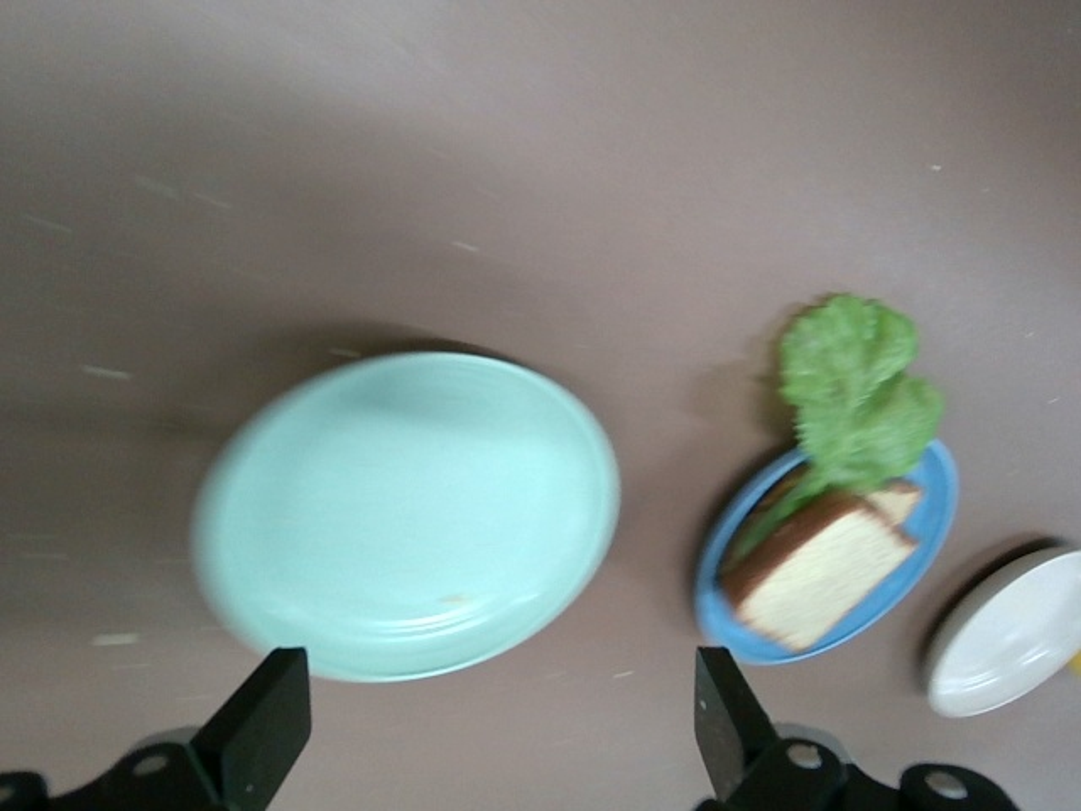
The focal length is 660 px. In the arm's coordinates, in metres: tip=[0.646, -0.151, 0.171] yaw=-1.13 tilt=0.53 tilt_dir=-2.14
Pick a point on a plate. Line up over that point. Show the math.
Plate: at (411, 511)
Where the gripper would land: (411, 374)
Offset right in the picture ≈ -0.010 m
Offset up in the picture ≈ -0.079 m
Picture right, in the arm's axes = (cos(yaw), sin(yaw)) = (cos(-1.13), sin(-1.13)) = (0.427, -0.904)
Picture up, in the arm's axes = (-sin(yaw), cos(yaw)) = (0.904, 0.427)
Move = offset right × picture right + offset up × picture up = -0.010 × (0.427, -0.904) + (-0.079) × (0.904, 0.427) = (-0.076, -0.025) m
Goal = tip + move = (0.646, -0.151) + (-0.076, -0.025) = (0.570, -0.176) m
Length of the move = √((-0.076)² + (-0.025)²) = 0.080 m
Lined up before moving (within 0.02 m)? 0.080 ≥ 0.02, so no
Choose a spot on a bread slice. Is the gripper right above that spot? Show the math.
Bread slice: at (838, 548)
Where the gripper would land: (411, 374)
Offset right in the picture ≈ 0.240 m
Offset up in the picture ≈ -0.147 m
Picture right, in the arm's axes = (cos(yaw), sin(yaw)) = (cos(-1.13), sin(-1.13)) = (0.427, -0.904)
Picture up, in the arm's axes = (-sin(yaw), cos(yaw)) = (0.904, 0.427)
Move = offset right × picture right + offset up × picture up = 0.240 × (0.427, -0.904) + (-0.147) × (0.904, 0.427) = (-0.030, -0.280) m
Goal = tip + move = (0.646, -0.151) + (-0.030, -0.280) = (0.616, -0.431) m
Length of the move = √((-0.030)² + (-0.280)²) = 0.282 m
Lined up (within 0.02 m)? 0.282 ≥ 0.02, so no
